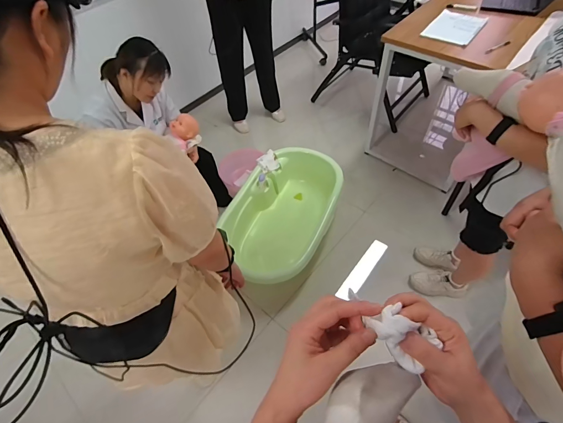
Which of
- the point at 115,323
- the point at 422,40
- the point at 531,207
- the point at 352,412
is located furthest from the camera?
the point at 422,40

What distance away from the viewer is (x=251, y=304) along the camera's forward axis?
144.7 cm

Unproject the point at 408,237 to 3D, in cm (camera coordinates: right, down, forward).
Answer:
(76.3, 15.7, 191.6)

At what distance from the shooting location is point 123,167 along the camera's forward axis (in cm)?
41.0

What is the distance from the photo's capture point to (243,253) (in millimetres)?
1615

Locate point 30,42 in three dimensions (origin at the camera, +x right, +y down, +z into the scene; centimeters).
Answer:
(-27.8, -18.8, 35.5)

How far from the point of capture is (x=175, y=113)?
155.7 centimetres

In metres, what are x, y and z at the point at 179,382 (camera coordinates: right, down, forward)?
(-0.398, 0.665, 1.248)

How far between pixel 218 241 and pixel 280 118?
1813mm

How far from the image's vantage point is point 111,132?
42.6cm

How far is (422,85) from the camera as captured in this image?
2.18 m

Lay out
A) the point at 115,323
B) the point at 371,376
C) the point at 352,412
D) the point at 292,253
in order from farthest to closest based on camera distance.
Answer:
the point at 292,253 > the point at 115,323 > the point at 371,376 > the point at 352,412

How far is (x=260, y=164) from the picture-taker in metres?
1.76

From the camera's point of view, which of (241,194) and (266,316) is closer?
(266,316)

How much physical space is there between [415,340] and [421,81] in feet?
7.51

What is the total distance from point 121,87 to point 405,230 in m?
1.67

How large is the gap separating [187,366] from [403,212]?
1.57 meters

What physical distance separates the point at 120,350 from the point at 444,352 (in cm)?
58.3

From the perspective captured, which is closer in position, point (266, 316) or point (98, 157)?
point (98, 157)

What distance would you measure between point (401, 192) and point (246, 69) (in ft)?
4.09

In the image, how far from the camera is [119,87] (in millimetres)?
1285

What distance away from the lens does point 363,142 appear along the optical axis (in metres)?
2.01

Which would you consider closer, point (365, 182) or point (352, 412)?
point (352, 412)
